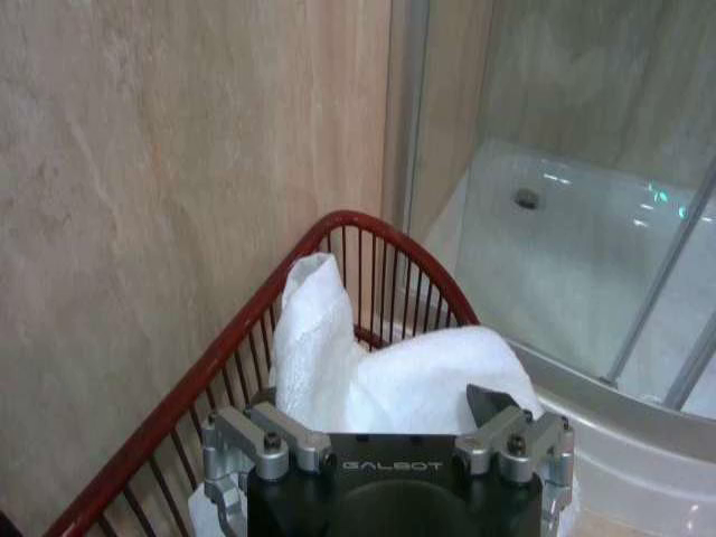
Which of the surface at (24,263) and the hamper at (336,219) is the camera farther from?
hamper at (336,219)

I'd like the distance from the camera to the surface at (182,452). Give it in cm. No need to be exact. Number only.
29

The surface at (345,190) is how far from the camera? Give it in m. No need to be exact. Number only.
0.47

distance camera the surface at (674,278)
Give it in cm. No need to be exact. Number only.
45

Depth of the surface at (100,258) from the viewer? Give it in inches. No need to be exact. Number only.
9

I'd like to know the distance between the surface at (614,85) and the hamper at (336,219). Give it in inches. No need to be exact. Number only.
13

